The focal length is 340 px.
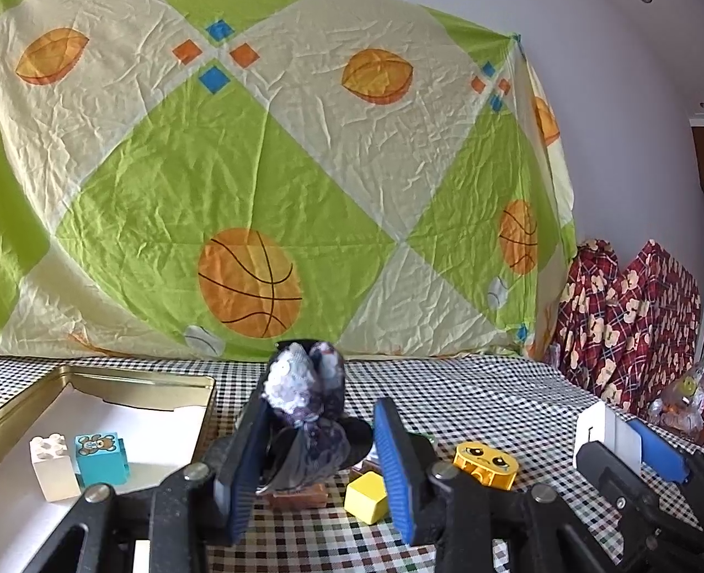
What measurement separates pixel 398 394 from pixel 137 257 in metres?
0.412

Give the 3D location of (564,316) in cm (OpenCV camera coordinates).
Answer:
(56.2, 6.2, 75.9)

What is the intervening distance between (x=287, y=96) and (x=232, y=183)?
162mm

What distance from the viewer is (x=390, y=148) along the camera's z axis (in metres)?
0.525

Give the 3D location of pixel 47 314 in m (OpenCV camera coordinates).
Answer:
(-0.456, 0.028, 0.352)

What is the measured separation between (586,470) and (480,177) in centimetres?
59.0

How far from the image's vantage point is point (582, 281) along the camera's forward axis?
29.58 inches

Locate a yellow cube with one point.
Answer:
(368, 497)

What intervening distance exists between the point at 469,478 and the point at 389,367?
0.490 metres

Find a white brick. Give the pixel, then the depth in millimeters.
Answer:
(52, 466), 136 millimeters

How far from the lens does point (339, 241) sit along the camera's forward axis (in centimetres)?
50.8

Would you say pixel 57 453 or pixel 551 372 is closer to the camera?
pixel 57 453

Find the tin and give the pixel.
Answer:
(0,425)

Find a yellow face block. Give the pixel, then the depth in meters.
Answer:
(486,463), 0.241 meters

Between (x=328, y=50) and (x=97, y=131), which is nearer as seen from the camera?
(x=97, y=131)

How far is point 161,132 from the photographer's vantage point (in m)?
0.382

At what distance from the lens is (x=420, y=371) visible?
0.544m

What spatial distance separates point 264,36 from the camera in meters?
0.418

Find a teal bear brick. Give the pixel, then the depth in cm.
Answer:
(102, 458), 17.1 cm

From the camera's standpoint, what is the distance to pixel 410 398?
1.456ft

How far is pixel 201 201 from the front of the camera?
41.9cm
